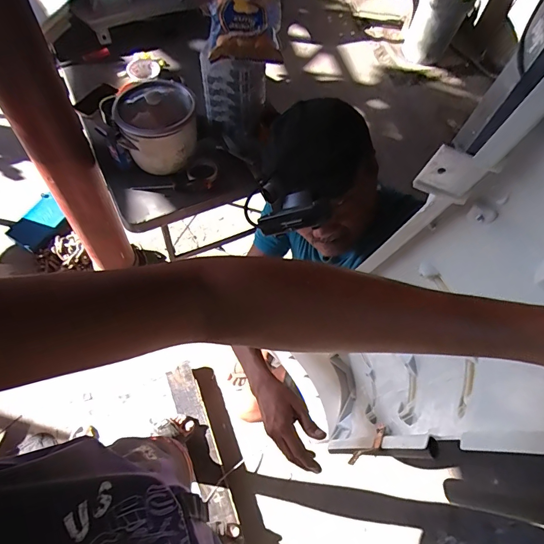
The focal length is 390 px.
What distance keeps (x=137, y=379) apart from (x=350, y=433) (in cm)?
85.5

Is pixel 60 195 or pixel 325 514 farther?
pixel 325 514

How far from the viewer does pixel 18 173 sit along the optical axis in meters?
1.792

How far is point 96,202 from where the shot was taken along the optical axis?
3.850 ft

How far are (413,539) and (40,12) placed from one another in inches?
84.06

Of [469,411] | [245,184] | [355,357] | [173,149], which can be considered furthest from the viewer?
[245,184]

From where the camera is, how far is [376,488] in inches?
52.62

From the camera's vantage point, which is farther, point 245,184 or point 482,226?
point 245,184

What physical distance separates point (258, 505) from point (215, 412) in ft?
1.141

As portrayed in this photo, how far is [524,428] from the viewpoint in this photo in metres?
0.403

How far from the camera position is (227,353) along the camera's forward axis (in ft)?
4.828

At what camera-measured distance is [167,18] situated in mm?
1361

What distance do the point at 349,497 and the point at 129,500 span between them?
3.990ft

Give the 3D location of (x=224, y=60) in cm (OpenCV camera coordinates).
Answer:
(-12.8, -55.4, 105.2)

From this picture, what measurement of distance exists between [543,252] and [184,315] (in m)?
0.367

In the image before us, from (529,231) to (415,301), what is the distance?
0.232 meters

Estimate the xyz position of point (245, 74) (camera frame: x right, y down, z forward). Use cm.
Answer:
(-7.6, -52.9, 108.0)

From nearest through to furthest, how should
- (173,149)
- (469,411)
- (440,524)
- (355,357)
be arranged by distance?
(469,411) < (355,357) < (173,149) < (440,524)

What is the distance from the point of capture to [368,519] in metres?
1.303

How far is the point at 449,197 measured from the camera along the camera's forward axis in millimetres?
433

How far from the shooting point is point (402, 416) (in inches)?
24.96

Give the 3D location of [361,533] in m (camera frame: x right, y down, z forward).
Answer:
(0.305, 0.894, 1.278)

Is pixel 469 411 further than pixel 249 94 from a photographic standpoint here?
No
